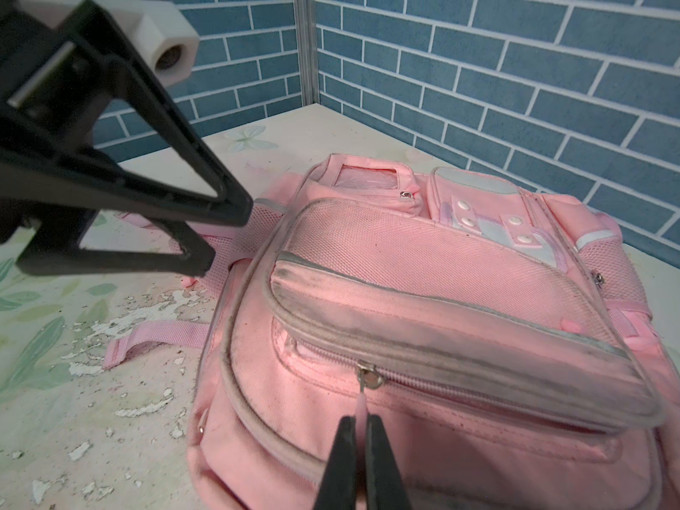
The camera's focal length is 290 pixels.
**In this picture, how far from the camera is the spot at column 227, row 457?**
Its depth is about 13.3 cm.

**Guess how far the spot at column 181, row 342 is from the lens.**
It's roughly 26.8 cm from the lens.

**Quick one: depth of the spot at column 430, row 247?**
About 21.1 cm from the camera.

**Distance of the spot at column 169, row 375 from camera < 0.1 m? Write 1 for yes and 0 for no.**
0

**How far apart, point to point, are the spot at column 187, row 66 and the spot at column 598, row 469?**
It comes to 30.9 cm.

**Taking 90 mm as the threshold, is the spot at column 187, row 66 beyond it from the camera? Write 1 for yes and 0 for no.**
1

